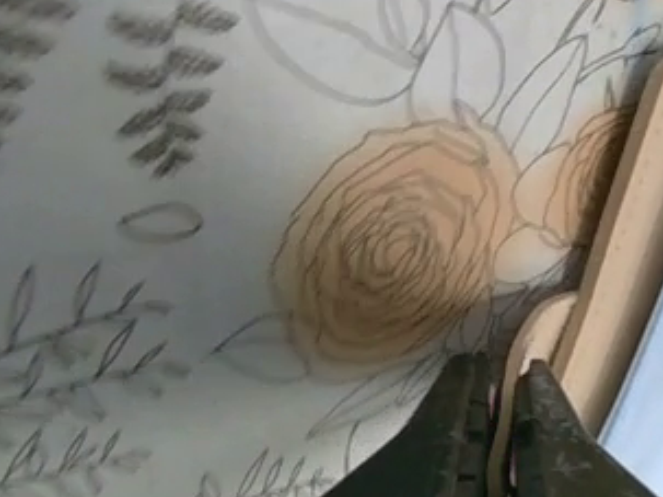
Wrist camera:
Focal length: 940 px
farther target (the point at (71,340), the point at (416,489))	the point at (71,340)
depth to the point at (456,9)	118 mm
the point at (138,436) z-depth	126 mm
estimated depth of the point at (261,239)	120 mm
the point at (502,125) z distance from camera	132 mm
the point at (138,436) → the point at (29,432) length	14 mm
